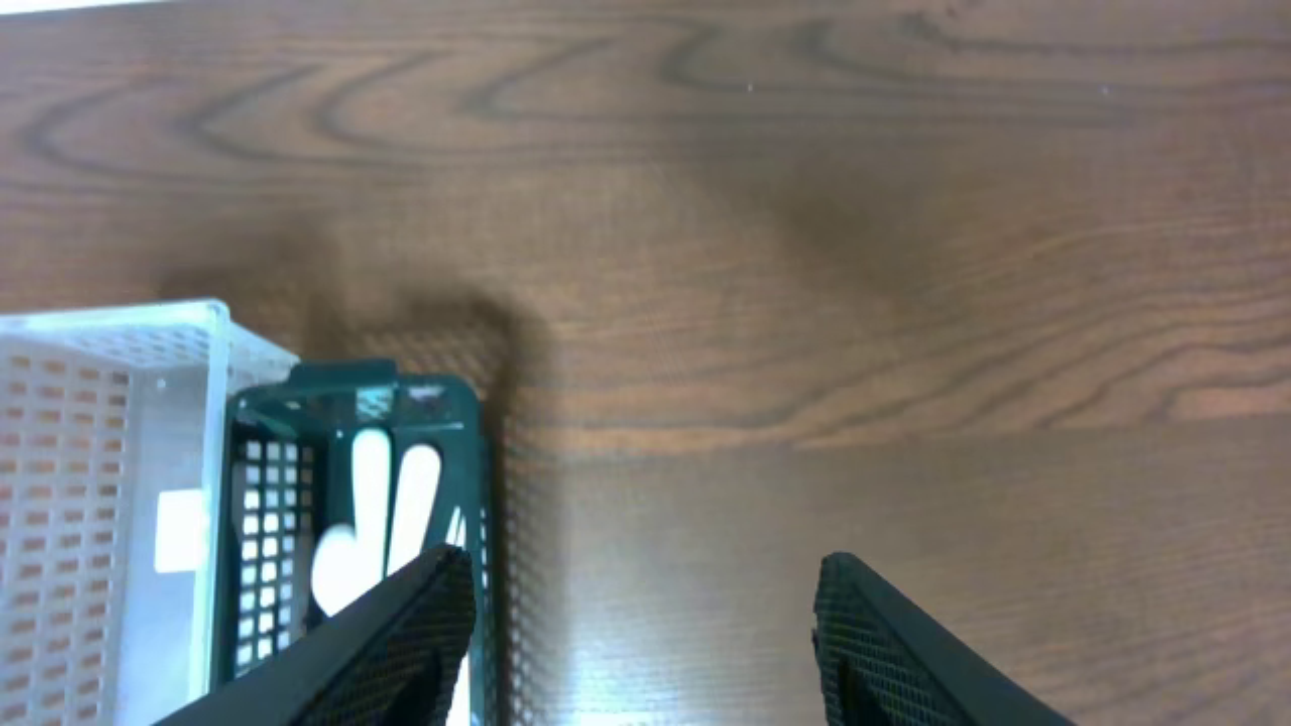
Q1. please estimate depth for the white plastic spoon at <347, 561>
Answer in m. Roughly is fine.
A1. 0.37 metres

